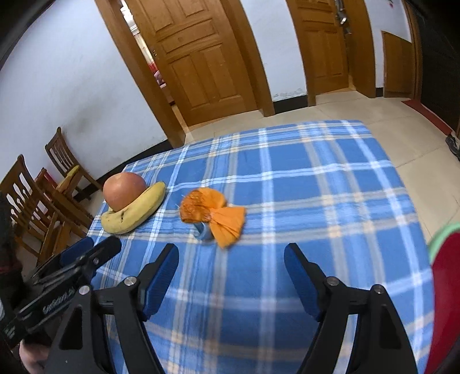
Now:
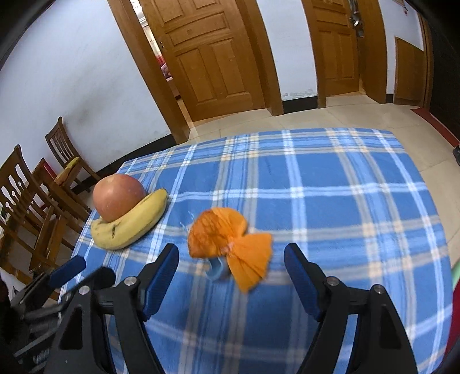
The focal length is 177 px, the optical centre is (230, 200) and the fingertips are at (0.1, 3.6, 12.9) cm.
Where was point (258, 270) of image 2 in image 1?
[233, 232]
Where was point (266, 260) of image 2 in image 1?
[240, 225]
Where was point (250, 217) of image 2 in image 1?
[229, 196]
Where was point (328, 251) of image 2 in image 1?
[291, 217]
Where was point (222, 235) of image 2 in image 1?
[205, 206]
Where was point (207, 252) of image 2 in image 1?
[193, 217]
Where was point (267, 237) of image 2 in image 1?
[241, 209]
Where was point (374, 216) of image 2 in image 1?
[334, 189]
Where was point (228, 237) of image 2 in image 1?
[209, 208]
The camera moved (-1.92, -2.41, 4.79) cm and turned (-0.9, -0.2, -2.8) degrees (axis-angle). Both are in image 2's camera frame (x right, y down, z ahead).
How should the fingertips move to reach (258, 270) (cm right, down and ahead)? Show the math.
In image 1: (233, 232)
Lens distortion: too large to triangulate
Estimated depth ≈ 12.4 cm
Right of the camera ≈ 2.1 cm
Down from the camera ≈ 5.3 cm
Offset = (right, down, depth) - fingertips = (2.1, 5.3, 12.4) - (0.1, 3.6, 12.9) = (2.0, 1.7, -0.5) cm
Between the fingers? maybe
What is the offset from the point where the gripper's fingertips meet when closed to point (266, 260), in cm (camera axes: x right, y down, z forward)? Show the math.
In image 1: (240, 225)
Lens distortion: too large to triangulate
Estimated depth ≈ 12.9 cm
Right of the camera ≈ 2.8 cm
Down from the camera ≈ 4.6 cm
Offset = (right, down, depth) - fingertips = (2.8, 4.6, 12.9) - (0.1, 3.6, 12.9) = (2.7, 1.0, 0.0) cm
Between the fingers? maybe
